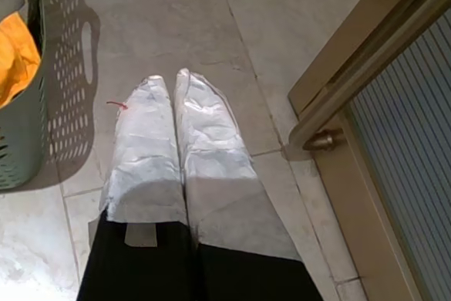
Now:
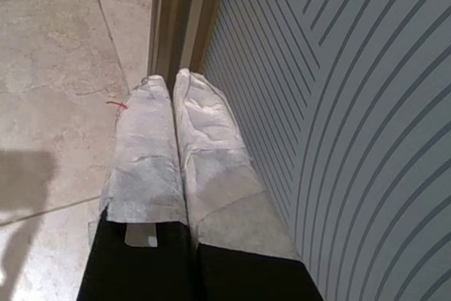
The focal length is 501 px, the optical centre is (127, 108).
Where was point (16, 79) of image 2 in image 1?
[143, 44]
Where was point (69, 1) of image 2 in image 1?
out of view
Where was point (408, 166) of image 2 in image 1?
out of view
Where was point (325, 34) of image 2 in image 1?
out of view
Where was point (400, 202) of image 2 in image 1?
out of view
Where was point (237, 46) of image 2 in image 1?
out of view
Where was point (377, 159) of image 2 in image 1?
out of view
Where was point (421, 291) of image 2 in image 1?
out of view
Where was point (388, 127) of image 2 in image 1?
out of view
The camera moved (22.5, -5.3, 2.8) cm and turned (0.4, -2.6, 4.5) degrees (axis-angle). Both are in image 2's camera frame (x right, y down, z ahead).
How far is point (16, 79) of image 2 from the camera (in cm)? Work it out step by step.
In image 1: (143, 44)
Lens distortion: small
Corrected for the turn = (143, 44) rotated by (-0.4, 2.6, -4.5) degrees = (161, 45)
Parallax in x = 161 - 16 = 145 px
Pixels from centre = 161 - 127 = 34 px
Depth = (focal length * move right - pixels from centre * move ahead) / parallax = (501 * 22.5 - 34 * 2.8) / 145 = (11272.5 - 95.2) / 145 = 11177.3 / 145 = 77.1 cm
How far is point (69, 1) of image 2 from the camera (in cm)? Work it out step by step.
In image 1: out of view, so can't triangulate
Depth: about 82.8 cm
